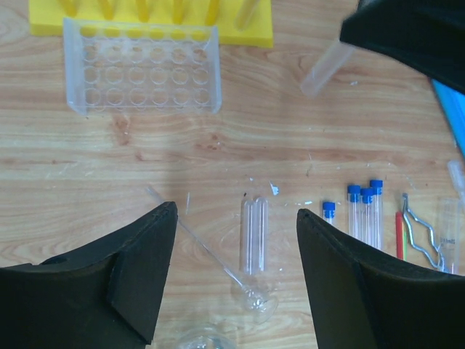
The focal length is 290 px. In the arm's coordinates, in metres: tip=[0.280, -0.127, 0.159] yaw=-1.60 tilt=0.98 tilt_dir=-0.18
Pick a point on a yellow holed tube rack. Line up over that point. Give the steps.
Yellow holed tube rack: pixel (47, 14)
Where the gripper would land: (207, 206)
Error right in the image ≈ -0.152 m
Error up in the image ≈ 0.171 m
Image right, in the arm's axes = (cos(yaw), sin(yaw)) = (cos(-1.60), sin(-1.60)) = (-0.029, -1.000)
Image up, in the arm's axes = (-sin(yaw), cos(yaw)) = (1.000, -0.029)
Move = error right * image right + error up * image up = -0.152 * (-0.029, -1.000) + 0.171 * (1.000, -0.029) = (0.175, 0.147) m
New position = tip + move = (0.280, -0.127) + (0.175, 0.147) = (0.455, 0.020) m
Length of the move = sqrt(0.175^2 + 0.147^2) = 0.229 m
Lined up before moving (within 0.02 m)? 0.229 >= 0.02, so no
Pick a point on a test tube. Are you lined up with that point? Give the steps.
Test tube: pixel (352, 189)
Where the gripper would land: (207, 206)
Error right in the image ≈ 0.163 m
Error up in the image ≈ 0.023 m
Image right, in the arm's axes = (cos(yaw), sin(yaw)) = (cos(-1.60), sin(-1.60)) = (-0.029, -1.000)
Image up, in the arm's axes = (-sin(yaw), cos(yaw)) = (1.000, -0.029)
Move = error right * image right + error up * image up = 0.163 * (-0.029, -1.000) + 0.023 * (1.000, -0.029) = (0.018, -0.164) m
New position = tip + move = (0.280, -0.127) + (0.018, -0.164) = (0.298, -0.291) m
Length of the move = sqrt(0.018^2 + (-0.164)^2) = 0.165 m
Lined up (within 0.02 m)? 0.165 >= 0.02, so no
